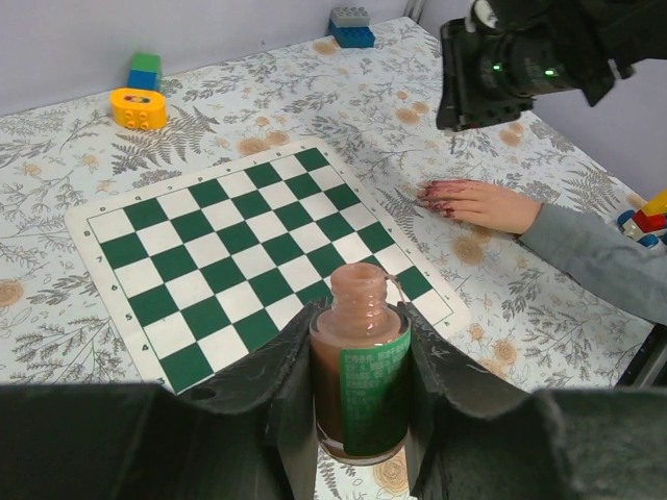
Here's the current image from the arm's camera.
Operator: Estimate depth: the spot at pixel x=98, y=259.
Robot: 47.2 centimetres.
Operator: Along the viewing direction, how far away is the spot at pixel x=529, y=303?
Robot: 54.2 centimetres.
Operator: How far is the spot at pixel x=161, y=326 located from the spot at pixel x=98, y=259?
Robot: 10.1 centimetres.
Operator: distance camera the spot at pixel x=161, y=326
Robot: 44.2 centimetres.
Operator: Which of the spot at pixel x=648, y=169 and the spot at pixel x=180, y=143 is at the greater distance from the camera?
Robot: The spot at pixel x=648, y=169.
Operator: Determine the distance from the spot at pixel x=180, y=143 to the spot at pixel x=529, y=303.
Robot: 48.7 centimetres.
